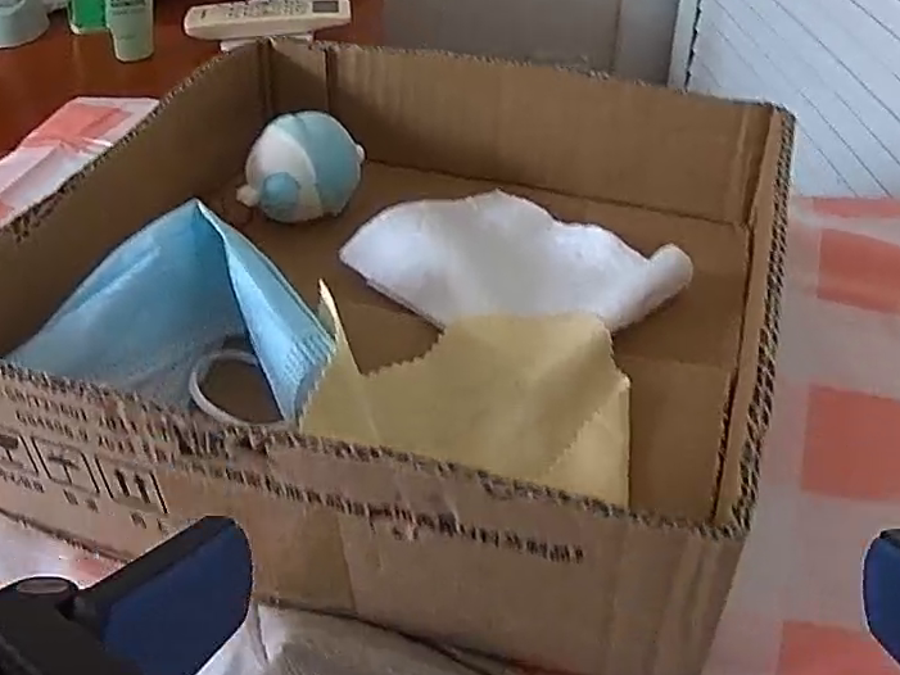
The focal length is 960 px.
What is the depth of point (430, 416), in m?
0.30
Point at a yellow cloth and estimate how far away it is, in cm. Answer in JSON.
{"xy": [511, 394], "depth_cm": 30.3}
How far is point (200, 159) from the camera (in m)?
0.39
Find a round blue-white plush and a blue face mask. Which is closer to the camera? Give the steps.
Round blue-white plush: pixel (304, 168), depth ~ 37.0 cm
Blue face mask: pixel (182, 290), depth ~ 30.0 cm
Comparison: 30.0 < 37.0
Answer: blue face mask
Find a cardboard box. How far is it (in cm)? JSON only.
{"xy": [532, 574], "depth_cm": 22.3}
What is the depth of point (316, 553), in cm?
23.8
